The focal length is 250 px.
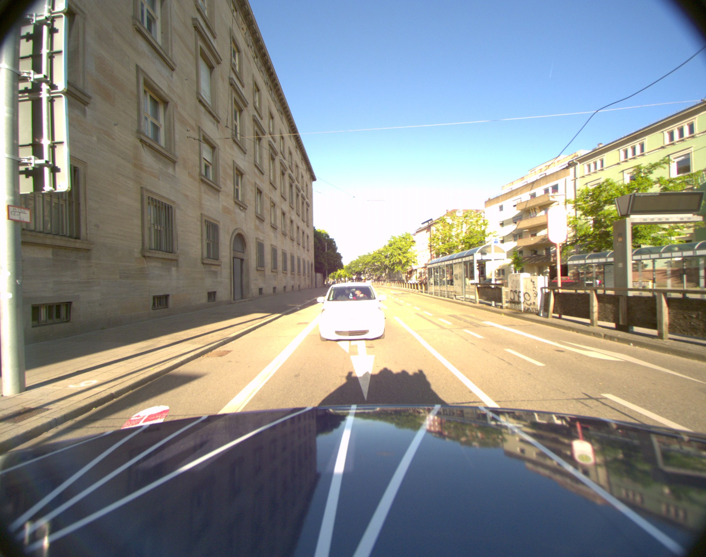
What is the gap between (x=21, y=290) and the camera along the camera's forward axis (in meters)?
5.54

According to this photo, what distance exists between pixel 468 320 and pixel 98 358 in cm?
1049

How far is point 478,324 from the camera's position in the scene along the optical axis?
8.36m

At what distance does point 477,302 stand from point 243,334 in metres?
10.8

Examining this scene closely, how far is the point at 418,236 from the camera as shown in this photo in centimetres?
7245

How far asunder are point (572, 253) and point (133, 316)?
42819 millimetres

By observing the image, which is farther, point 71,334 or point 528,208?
point 528,208

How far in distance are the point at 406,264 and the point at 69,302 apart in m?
67.2

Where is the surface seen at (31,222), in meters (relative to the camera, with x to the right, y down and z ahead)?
(-7.74, -1.41, 5.95)

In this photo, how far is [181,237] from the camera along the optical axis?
35.0ft

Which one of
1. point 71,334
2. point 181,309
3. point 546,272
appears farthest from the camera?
point 546,272

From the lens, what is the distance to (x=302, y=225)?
114ft

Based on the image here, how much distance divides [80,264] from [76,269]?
0.15 meters

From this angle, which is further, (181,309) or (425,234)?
(425,234)

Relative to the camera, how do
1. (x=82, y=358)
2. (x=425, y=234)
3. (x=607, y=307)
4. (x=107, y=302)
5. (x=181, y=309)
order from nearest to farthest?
(x=82, y=358) → (x=607, y=307) → (x=107, y=302) → (x=181, y=309) → (x=425, y=234)

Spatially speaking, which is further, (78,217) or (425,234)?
(425,234)

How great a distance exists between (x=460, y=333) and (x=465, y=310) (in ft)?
17.3

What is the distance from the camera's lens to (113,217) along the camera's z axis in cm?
770

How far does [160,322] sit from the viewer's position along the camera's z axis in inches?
364

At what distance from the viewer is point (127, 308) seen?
806 cm

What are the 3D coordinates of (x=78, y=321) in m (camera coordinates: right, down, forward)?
(-7.44, 1.09, 6.69)

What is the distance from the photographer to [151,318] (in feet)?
29.4

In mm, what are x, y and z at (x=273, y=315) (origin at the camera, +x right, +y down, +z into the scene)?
(-3873, 1616, 11834)
